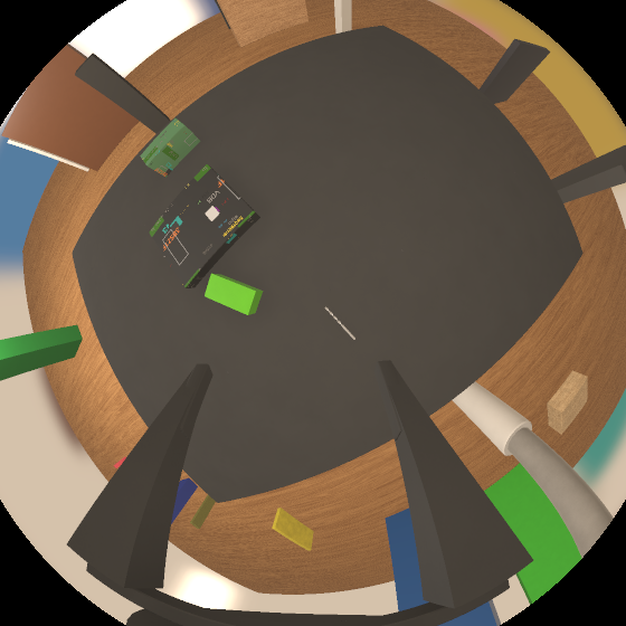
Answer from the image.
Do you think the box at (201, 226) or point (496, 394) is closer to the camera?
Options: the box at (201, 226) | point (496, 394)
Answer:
the box at (201, 226)
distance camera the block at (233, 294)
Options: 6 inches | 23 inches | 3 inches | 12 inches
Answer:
12 inches
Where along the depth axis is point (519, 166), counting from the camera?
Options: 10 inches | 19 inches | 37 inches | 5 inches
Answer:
10 inches
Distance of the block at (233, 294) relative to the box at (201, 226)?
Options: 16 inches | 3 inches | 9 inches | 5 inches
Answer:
5 inches
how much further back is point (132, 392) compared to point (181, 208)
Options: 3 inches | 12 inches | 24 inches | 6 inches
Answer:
3 inches
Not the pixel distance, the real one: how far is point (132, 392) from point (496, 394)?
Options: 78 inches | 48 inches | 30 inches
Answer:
78 inches
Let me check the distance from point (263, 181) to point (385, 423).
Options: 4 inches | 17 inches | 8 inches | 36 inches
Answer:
17 inches
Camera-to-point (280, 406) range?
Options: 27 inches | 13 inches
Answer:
13 inches
